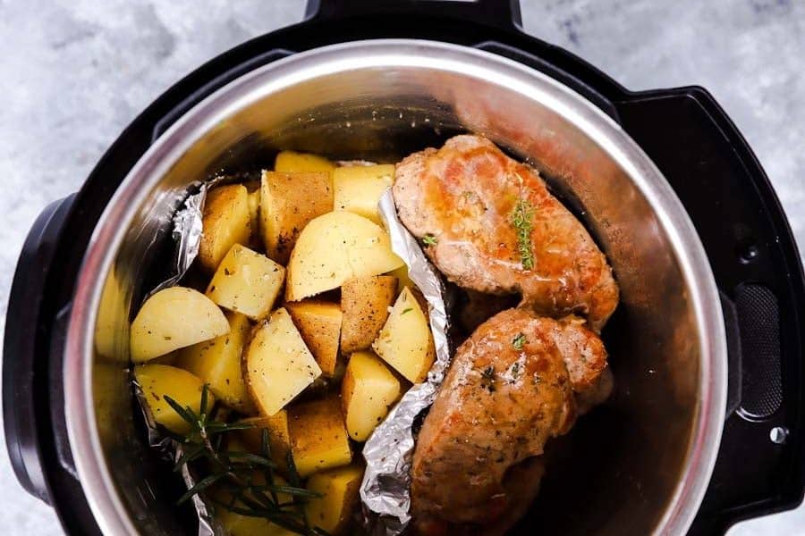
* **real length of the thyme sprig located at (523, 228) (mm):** 38
